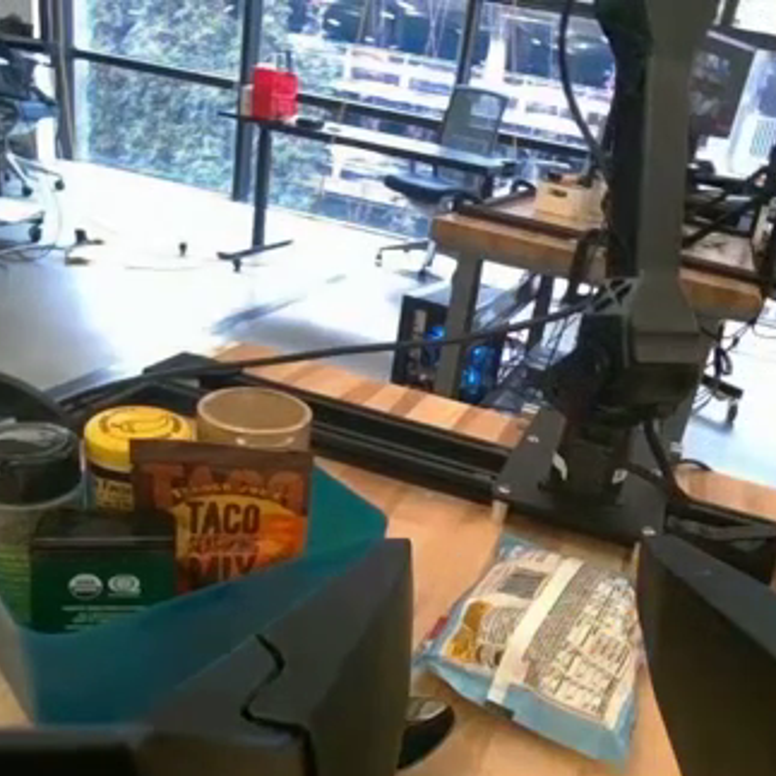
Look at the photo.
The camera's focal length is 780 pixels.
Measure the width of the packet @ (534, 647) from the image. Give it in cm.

10.0

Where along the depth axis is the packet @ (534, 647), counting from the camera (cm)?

39.0

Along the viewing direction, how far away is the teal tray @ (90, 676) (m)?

0.317

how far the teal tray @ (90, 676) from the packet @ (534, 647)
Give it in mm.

202

